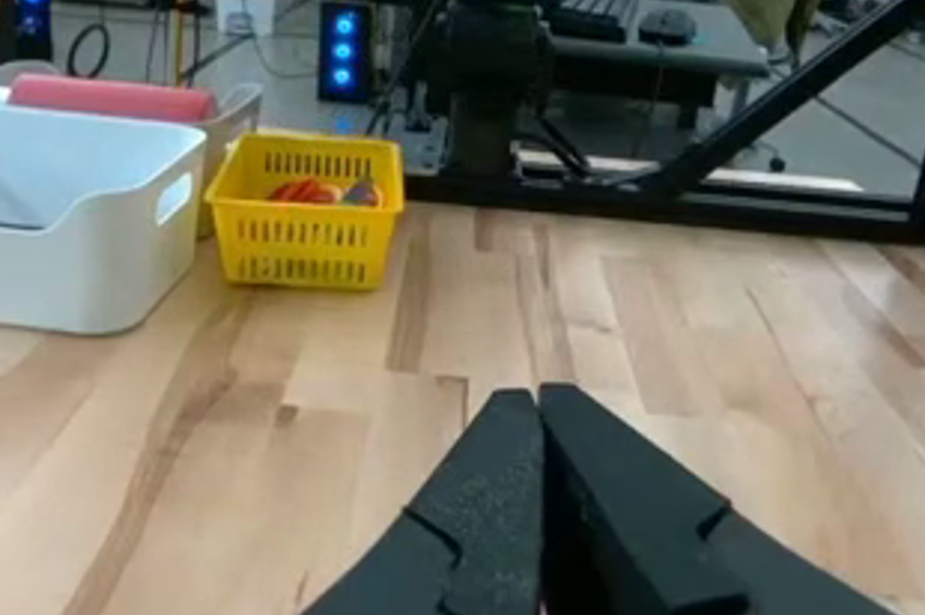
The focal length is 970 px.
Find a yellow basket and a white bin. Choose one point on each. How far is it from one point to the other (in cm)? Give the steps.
Yellow basket: at (308, 246), depth ~ 56.7 cm
White bin: at (10, 252), depth ~ 48.2 cm
Offset across the image ~ 13.8 cm
Depth offset = 56.7 - 48.2 = 8.5 cm
Distance = sqrt(offset across the image**2 + depth offset**2) = sqrt(13.8**2 + 8.5**2) = 16.2 cm
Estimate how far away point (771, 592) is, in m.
0.06
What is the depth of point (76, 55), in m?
3.87
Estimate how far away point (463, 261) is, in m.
0.65
